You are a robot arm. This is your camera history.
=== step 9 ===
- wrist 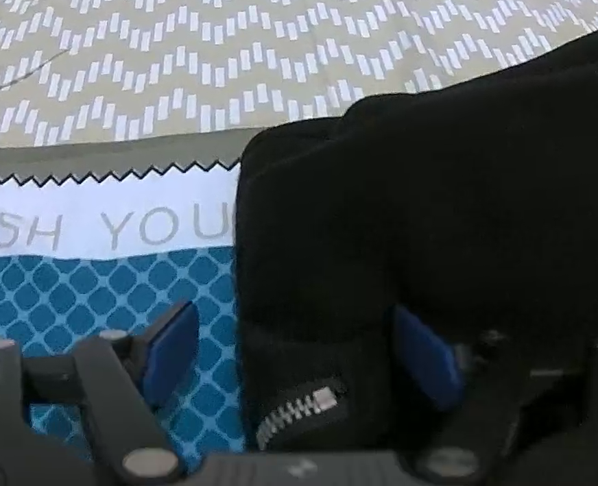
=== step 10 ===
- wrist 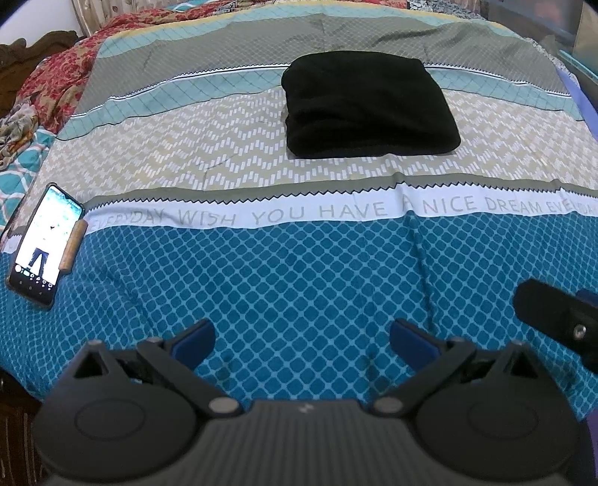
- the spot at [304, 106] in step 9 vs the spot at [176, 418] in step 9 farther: the spot at [304, 106] in step 9
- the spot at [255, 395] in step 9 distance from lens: 15.3 centimetres
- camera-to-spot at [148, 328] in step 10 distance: 21.2 centimetres
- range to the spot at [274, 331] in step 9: 15.8 centimetres
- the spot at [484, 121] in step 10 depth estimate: 35.1 centimetres
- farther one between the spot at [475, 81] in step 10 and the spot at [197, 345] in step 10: the spot at [475, 81] in step 10
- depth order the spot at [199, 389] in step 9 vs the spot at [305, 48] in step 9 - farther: the spot at [305, 48] in step 9
